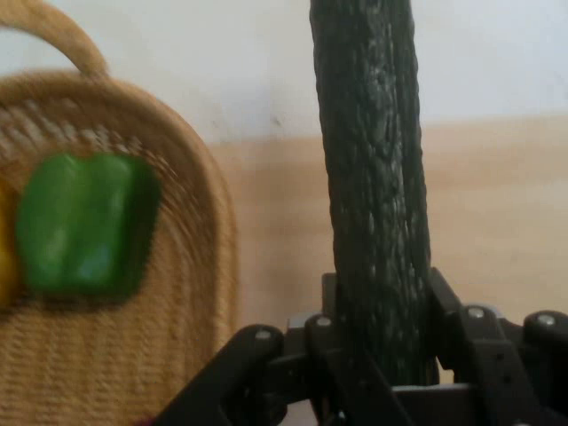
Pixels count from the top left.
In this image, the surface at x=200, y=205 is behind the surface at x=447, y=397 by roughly 20.1 centimeters.
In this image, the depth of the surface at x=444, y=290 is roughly 15.2 centimeters.
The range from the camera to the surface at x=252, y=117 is 35.2 centimeters.
